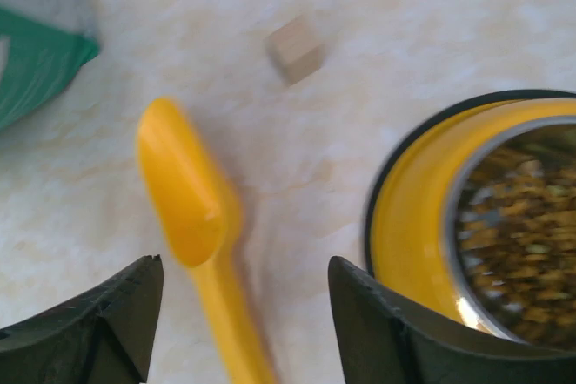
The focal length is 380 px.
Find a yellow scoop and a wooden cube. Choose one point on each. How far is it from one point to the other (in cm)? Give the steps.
Yellow scoop: pixel (190, 191), depth ≈ 25.9 cm
Wooden cube: pixel (292, 43), depth ≈ 27.3 cm
Offset in the image plane ≈ 13.0 cm
Depth offset = 27.3 - 25.9 = 1.4 cm
Distance = √(offset in the image plane² + depth offset²) = √(13.0² + 1.4²) = 13.1 cm
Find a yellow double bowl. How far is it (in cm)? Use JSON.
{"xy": [408, 252], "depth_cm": 23.1}
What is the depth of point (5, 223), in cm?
33.1
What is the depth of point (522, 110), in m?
0.22
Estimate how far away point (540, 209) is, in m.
0.24
